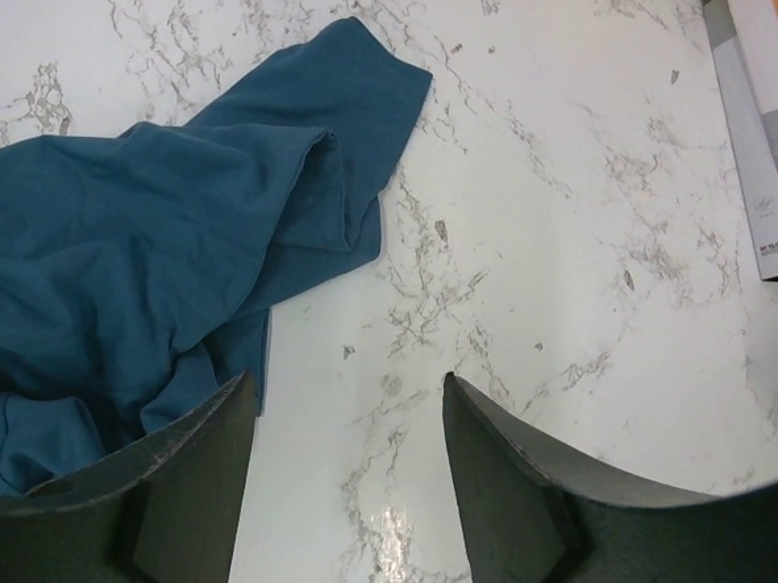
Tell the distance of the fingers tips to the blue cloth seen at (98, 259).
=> About 17.3 centimetres from the blue cloth seen at (98, 259).
